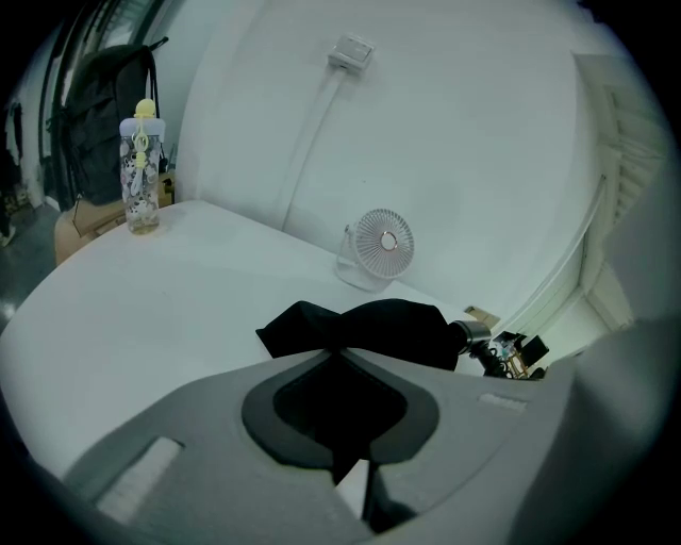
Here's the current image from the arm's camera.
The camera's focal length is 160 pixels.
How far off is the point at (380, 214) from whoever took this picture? Close to 318 millimetres.
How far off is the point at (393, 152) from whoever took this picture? Close to 357 millimetres.
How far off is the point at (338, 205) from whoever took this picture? Close to 440 millimetres.
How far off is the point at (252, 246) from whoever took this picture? Close to 321 millimetres.
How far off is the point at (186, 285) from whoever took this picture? Close to 187 millimetres.
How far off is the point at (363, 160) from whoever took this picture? Close to 369 millimetres.
